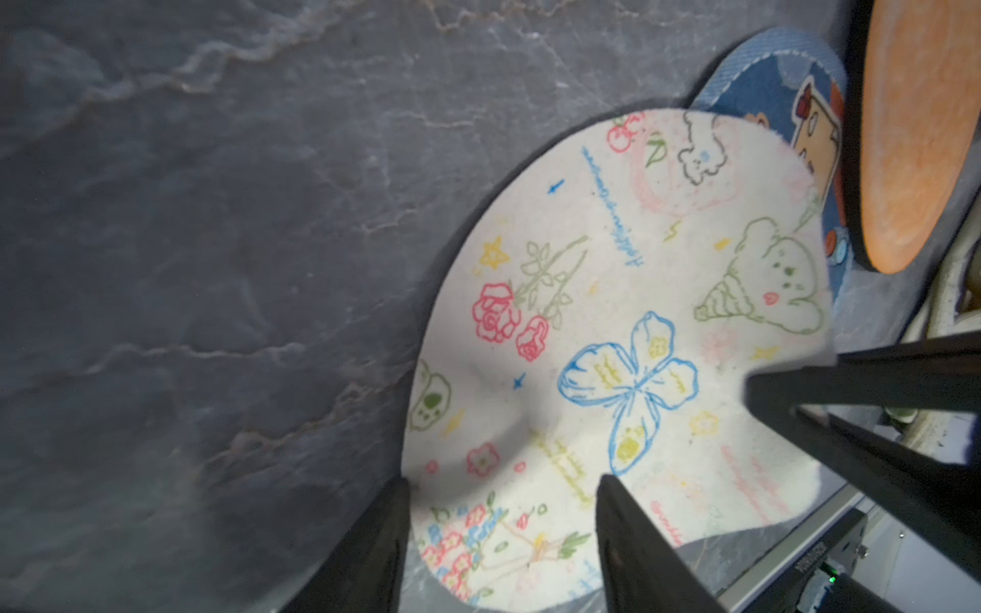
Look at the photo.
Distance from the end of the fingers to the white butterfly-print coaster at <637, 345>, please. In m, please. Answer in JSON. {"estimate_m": 0.063}
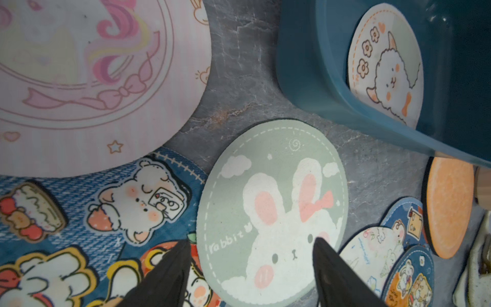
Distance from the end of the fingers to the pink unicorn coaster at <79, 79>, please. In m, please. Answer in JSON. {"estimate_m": 0.141}
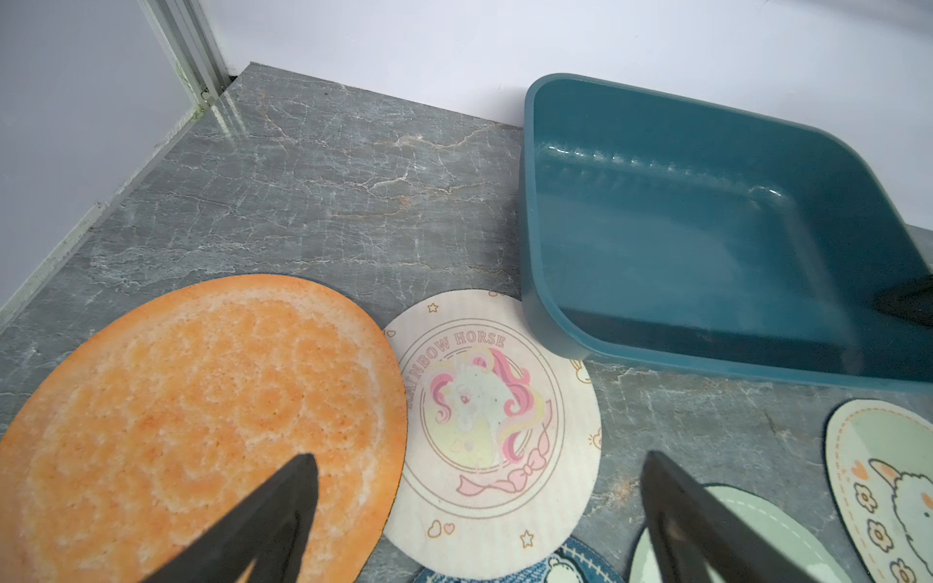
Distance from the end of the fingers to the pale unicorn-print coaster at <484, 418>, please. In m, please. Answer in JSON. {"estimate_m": 0.141}
